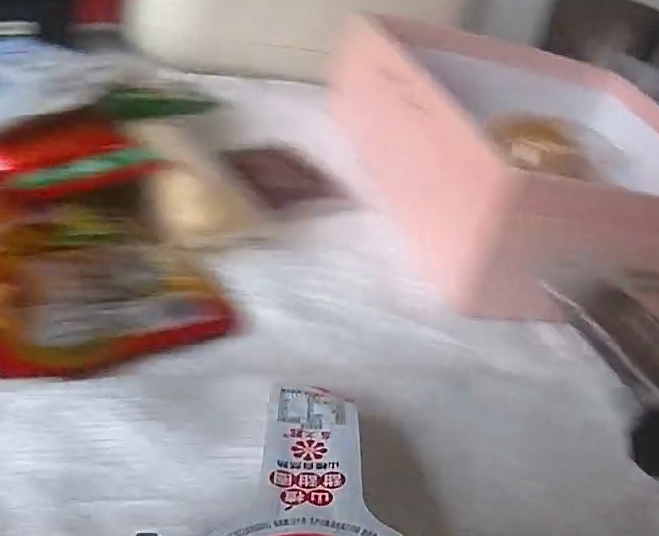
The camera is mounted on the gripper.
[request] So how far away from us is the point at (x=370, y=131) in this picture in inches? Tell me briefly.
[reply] Depth: 15.0 inches.
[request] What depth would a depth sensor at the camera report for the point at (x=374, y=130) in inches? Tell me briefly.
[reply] 14.9 inches, roughly.
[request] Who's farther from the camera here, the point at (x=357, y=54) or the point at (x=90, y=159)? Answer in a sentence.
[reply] That would be the point at (x=357, y=54).
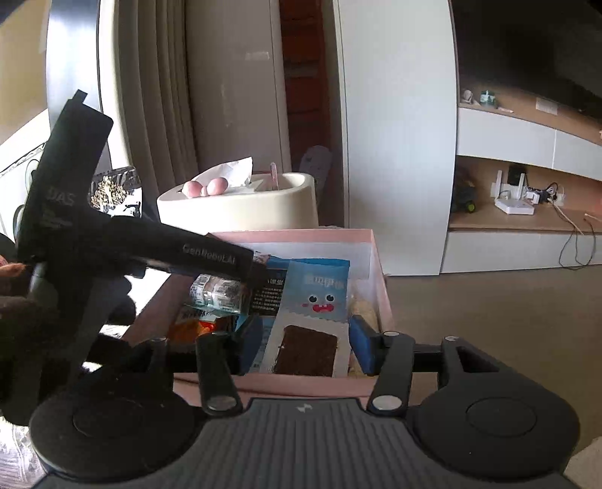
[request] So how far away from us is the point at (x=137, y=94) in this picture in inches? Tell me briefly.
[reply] Depth: 19.8 inches.
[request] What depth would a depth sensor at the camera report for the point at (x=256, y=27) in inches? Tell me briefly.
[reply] 26.8 inches, roughly.
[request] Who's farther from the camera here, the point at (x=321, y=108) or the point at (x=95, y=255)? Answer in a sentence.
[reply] That would be the point at (x=321, y=108).
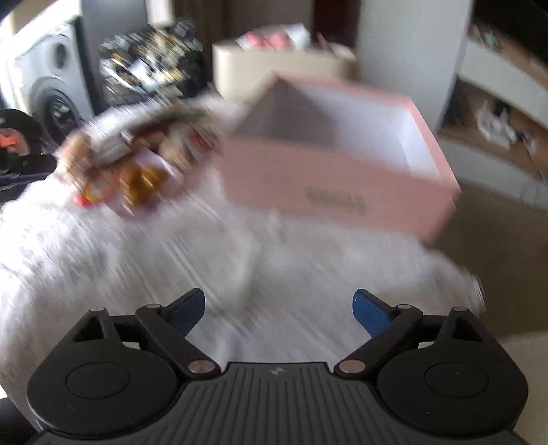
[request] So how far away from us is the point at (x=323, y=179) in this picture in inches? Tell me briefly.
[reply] Depth: 7.5 inches.
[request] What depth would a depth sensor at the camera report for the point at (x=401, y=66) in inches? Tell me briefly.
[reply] 31.4 inches, roughly.
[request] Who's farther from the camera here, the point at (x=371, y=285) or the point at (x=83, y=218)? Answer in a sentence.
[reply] That would be the point at (x=83, y=218).
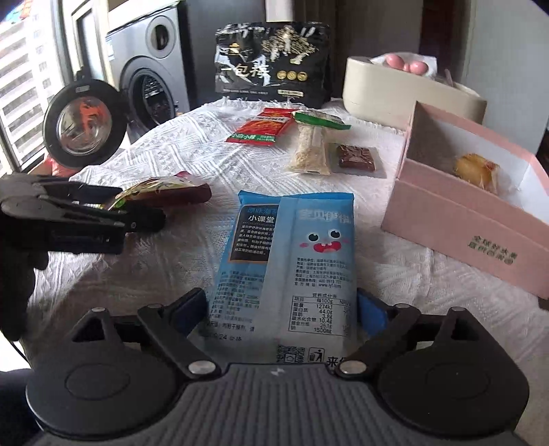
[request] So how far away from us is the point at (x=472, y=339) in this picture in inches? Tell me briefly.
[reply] Depth: 2.4 inches.
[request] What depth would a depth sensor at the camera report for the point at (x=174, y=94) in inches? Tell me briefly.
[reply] 33.4 inches, roughly.
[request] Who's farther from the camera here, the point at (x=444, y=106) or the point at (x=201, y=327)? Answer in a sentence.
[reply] That would be the point at (x=444, y=106).
